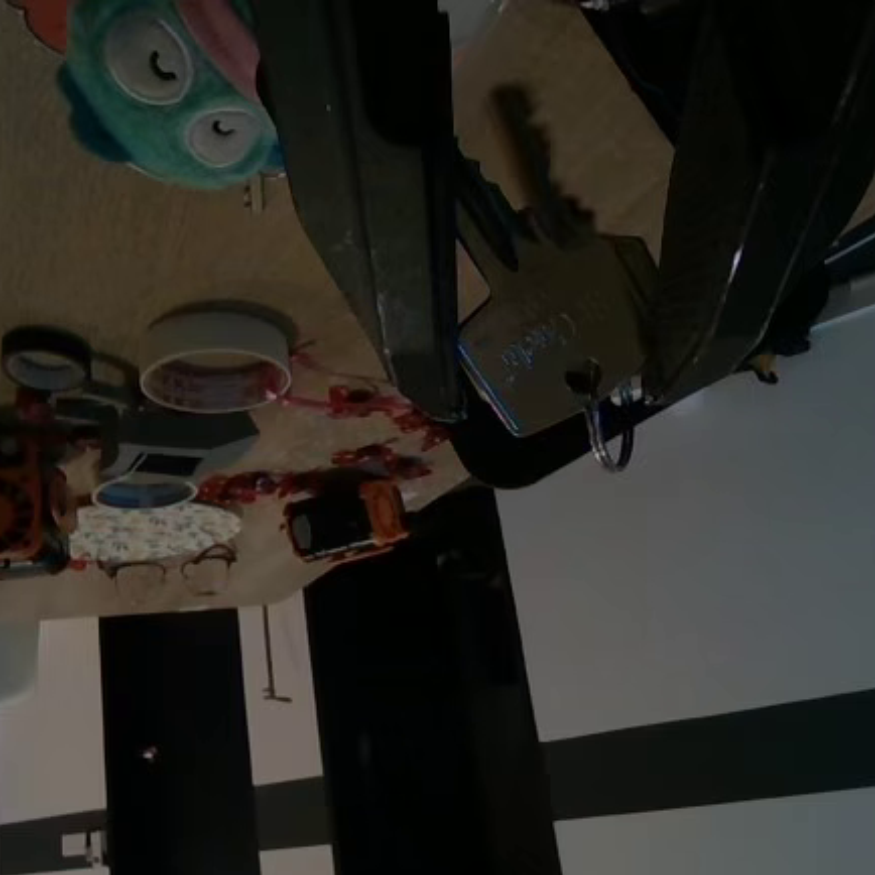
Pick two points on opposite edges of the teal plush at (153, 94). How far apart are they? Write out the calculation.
True size ≈ 5.3 cm
Edge pixels: (65, 94), (244, 94)
Size in the image = 244 - 65 = 179 px
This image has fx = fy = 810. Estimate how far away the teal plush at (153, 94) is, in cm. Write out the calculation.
Distance = focal length * true size / size in the image = 810 * 5.3 / 179 = 24.0 cm
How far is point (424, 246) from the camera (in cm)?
7.3
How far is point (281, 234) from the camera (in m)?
0.372
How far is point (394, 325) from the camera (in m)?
0.083
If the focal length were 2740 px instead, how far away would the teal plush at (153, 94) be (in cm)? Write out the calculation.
Distance = focal length * true size / size in the image = 2740 * 5.3 / 179 = 81.1 cm
